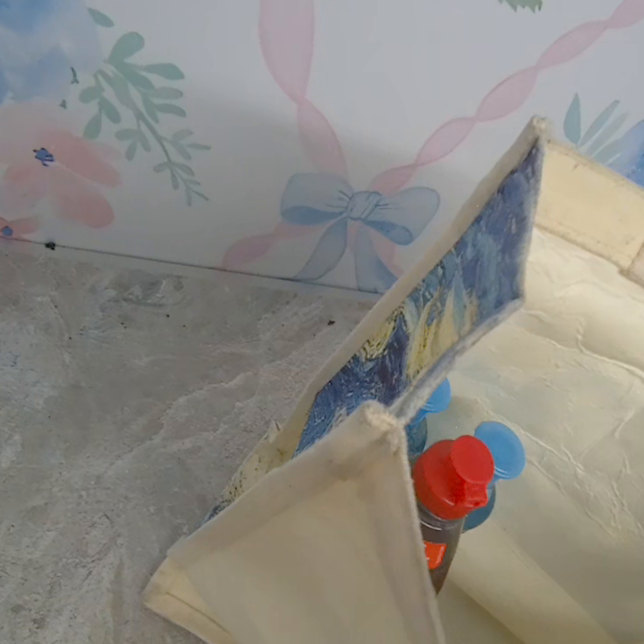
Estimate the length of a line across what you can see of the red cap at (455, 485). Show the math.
Real size ~ 3.0 cm
Opposite edges: (446, 440), (462, 516)
Size in the image = sqrt((462 - 446)**2 + (516 - 440)**2) = 78 px
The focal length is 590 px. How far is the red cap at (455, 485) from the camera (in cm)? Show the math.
Depth = focal length * real size / size in the image = 590 * 3.0 / 78 = 22.7 cm
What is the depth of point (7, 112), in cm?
36.8
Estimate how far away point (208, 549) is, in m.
0.256
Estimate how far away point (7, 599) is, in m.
0.317
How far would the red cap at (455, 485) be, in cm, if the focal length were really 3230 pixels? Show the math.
Depth = focal length * real size / size in the image = 3230 * 3.0 / 78 = 124.2 cm
